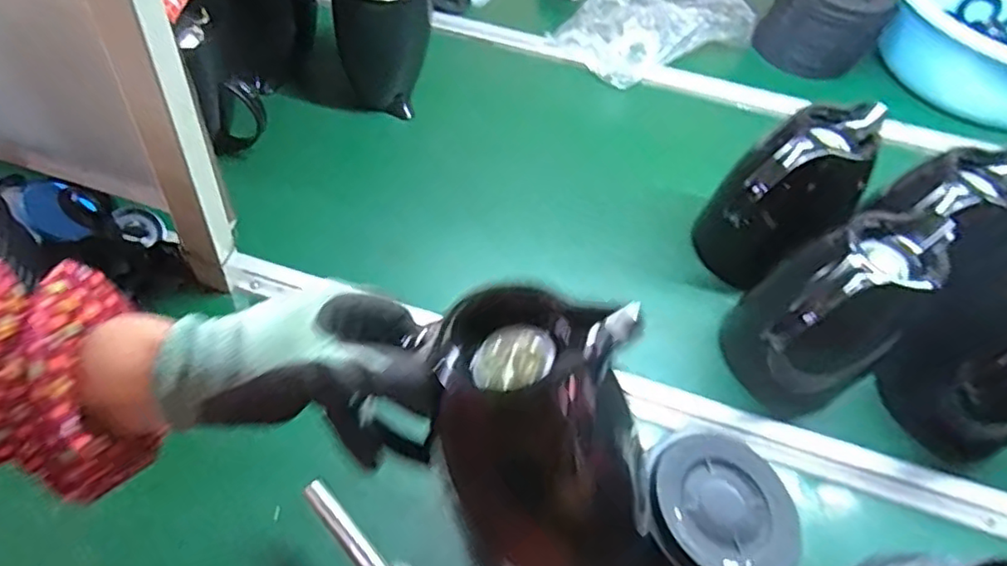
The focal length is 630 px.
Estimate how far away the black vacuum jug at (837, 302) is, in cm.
59.9
